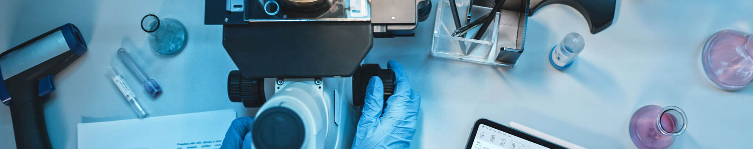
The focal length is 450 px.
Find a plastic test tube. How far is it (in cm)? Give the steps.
Position in the image: (126, 92)
Edges: (108, 68), (144, 117)
Size in pixels = √((144 − 108)² + (117 − 68)²) = 61 px
Real size ≈ 8.5 cm
Depth = focal length × real size ÷ size in pixels = 450 × 8.5 ÷ 61 = 62.7 cm
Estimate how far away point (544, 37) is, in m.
0.620
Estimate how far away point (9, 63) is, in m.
0.600
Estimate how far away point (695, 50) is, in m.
0.617
